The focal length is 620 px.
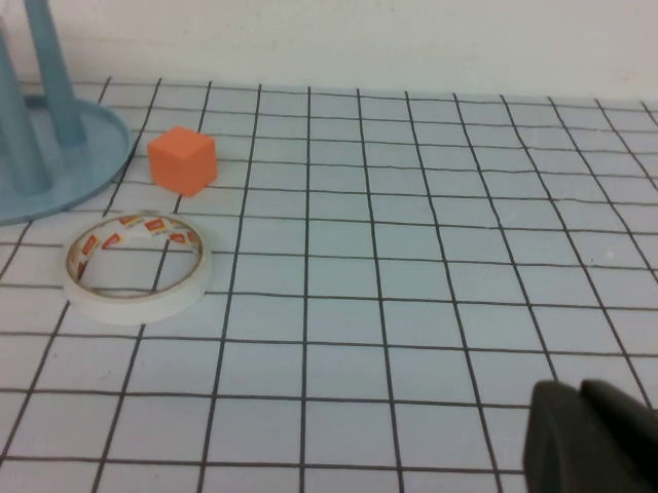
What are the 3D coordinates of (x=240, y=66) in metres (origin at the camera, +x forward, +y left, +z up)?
(0.614, 0.079, 0.185)

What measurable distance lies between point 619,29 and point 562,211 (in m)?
0.23

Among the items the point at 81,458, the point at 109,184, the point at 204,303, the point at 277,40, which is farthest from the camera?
the point at 277,40

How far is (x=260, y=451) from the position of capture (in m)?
0.32

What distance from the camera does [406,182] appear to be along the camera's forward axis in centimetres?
51.0

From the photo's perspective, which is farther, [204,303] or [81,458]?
[204,303]

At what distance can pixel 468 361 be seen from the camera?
0.37 meters

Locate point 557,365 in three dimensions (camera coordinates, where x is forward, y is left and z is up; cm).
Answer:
(37.4, -14.2, -6.7)

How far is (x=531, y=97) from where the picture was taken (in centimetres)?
64.1

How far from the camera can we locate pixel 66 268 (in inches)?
15.11

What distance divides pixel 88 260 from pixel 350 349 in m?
0.18

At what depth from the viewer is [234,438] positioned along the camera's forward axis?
0.32m

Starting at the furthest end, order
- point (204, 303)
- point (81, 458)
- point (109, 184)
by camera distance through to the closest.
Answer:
point (109, 184) > point (204, 303) > point (81, 458)

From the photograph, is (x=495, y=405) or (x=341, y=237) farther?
(x=341, y=237)

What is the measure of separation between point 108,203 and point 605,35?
48.4cm

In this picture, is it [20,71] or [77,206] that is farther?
[20,71]

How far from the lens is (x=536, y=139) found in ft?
1.90

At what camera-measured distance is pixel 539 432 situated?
10.7cm

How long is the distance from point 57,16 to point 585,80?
51.6 cm

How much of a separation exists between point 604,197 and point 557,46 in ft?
0.60

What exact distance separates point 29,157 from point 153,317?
0.17 metres

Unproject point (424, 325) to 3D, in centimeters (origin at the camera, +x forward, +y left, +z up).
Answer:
(39.1, -6.5, -4.5)

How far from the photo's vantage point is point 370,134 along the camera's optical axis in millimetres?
566
